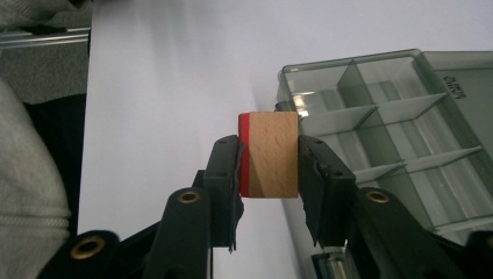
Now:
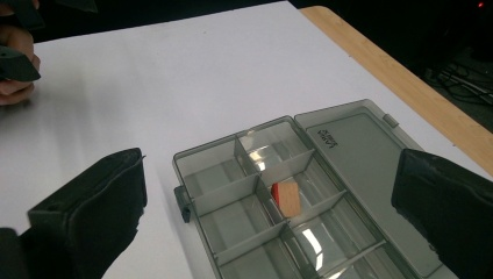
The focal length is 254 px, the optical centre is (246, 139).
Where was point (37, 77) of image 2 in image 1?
moved
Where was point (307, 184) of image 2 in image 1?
[415, 134]
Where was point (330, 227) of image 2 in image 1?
[436, 185]
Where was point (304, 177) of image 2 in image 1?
[412, 126]
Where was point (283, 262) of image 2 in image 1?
hidden
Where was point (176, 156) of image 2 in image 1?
[285, 68]
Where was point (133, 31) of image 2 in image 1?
out of view
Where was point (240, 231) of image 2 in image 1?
hidden
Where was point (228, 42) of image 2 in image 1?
out of view
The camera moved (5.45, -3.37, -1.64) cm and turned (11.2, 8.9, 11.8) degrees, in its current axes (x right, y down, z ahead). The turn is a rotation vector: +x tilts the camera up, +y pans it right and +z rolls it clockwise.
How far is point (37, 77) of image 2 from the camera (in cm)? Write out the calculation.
Same point in image 1: it moved, so can't triangulate
Depth by eye ~ 19.1 cm
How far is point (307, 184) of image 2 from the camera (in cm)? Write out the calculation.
Same point in image 1: (415, 134)
Lens distortion: small
With the camera's turn undone = (415, 134) rotated by (-11.2, -8.9, -11.8) degrees = (364, 154)
Parallax in x = 364 - 307 = 57 px
Pixels from centre = 364 - 246 = 118 px
Depth = (focal length * move right - pixels from centre * move ahead) / parallax = (254 * 5.45 - 118 * (-1.64)) / 57 = (1384.3 - (-193.52)) / 57 = 1577.82 / 57 = 27.7 cm
